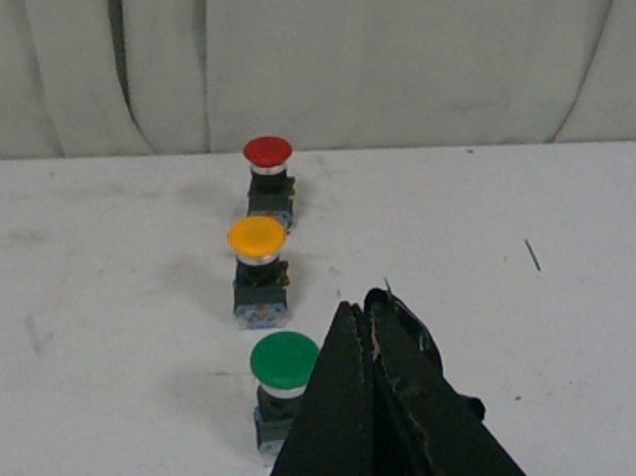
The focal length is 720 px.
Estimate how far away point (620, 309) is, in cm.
51.1
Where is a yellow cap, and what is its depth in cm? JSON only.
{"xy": [256, 237], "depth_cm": 47.2}
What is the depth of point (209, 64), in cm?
62.8
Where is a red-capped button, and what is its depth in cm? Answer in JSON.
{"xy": [267, 154], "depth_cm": 56.0}
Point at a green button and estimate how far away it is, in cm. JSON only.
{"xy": [283, 357], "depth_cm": 38.4}
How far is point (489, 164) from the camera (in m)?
0.672
